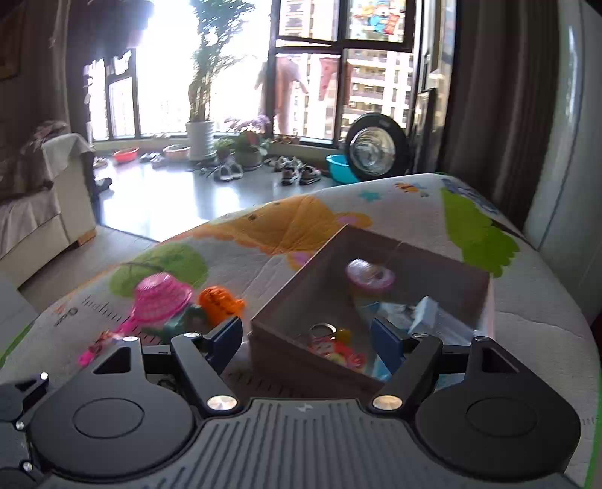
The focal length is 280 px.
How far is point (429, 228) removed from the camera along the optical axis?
17.96 inches

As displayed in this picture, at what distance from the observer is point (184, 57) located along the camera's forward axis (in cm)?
232.8

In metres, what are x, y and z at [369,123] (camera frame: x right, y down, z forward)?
(0.403, -0.827, 1.625)

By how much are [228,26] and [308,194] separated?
8.642 feet

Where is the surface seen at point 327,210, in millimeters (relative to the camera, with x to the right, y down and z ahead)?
(37, -75, 493)

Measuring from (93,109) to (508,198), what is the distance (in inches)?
185.47

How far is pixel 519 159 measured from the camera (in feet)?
1.821

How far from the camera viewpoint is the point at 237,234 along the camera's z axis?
1.446ft

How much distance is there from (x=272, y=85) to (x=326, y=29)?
782 millimetres

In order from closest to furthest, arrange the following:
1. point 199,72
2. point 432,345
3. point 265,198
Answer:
1. point 432,345
2. point 265,198
3. point 199,72

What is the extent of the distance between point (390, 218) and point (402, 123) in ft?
7.108

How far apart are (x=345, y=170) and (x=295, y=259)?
1.882m

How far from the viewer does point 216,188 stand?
80.42 inches

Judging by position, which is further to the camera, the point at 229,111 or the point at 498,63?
the point at 229,111

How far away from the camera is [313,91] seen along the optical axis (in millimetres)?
2374

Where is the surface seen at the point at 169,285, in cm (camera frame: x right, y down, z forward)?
(-15.3, 3.7, 28.4)

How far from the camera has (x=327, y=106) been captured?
7.886 ft

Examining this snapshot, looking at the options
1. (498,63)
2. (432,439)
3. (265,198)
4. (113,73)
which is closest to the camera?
(432,439)

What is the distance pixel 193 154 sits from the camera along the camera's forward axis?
99.96 inches

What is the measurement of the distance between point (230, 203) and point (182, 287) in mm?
1626

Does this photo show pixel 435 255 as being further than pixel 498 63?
No

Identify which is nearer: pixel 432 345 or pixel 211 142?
pixel 432 345

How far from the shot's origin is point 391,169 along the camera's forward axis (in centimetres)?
165.7
